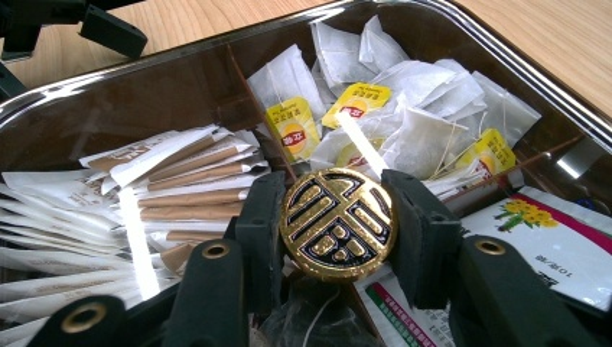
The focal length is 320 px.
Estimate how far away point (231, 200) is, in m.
0.132
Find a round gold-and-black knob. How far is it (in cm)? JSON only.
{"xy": [337, 223], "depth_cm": 8.6}
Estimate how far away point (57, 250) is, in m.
0.120
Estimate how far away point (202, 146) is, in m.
0.157
